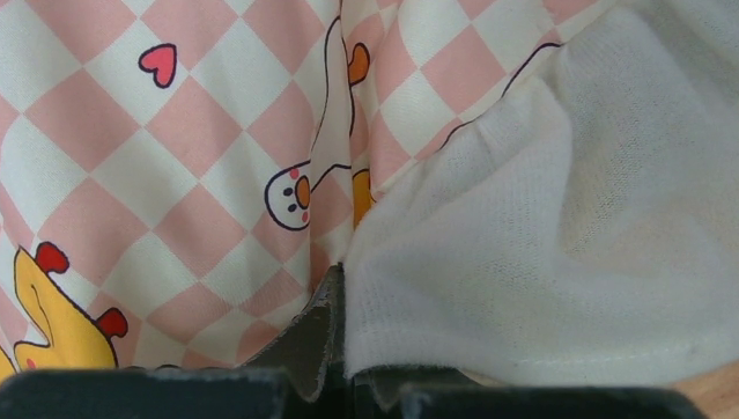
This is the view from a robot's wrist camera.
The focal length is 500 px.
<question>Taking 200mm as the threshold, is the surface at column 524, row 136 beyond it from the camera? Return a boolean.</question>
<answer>False</answer>
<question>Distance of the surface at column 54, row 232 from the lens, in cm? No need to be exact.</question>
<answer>10</answer>
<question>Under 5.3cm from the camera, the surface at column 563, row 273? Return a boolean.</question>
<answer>False</answer>
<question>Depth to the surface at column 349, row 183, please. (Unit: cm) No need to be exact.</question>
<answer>14</answer>
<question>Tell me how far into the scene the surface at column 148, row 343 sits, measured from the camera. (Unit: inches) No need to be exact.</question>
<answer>4</answer>
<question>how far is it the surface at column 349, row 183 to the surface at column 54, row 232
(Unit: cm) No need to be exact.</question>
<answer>7</answer>
